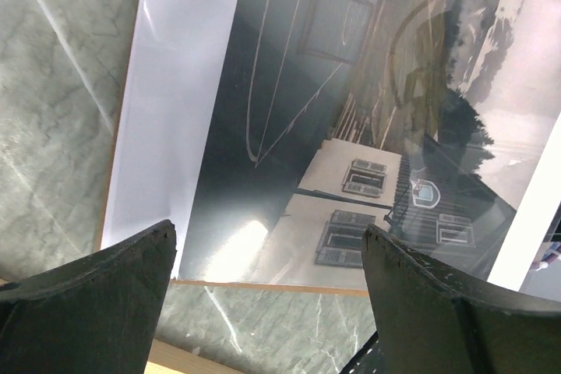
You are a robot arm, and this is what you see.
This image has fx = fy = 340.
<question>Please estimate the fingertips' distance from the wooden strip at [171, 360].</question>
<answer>roughly 102 mm</answer>
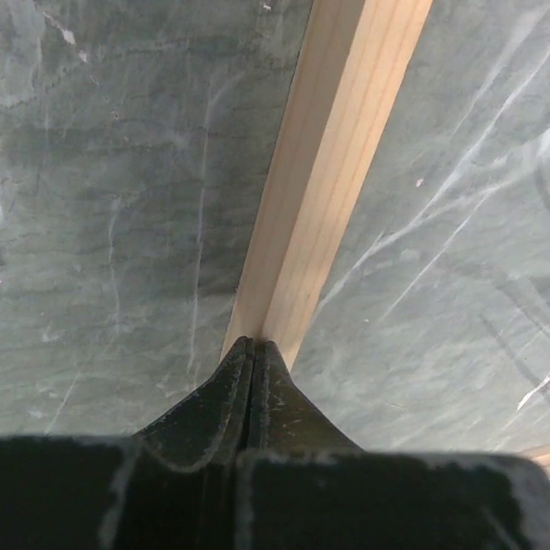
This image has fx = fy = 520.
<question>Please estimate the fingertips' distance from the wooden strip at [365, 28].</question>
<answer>roughly 86 mm</answer>
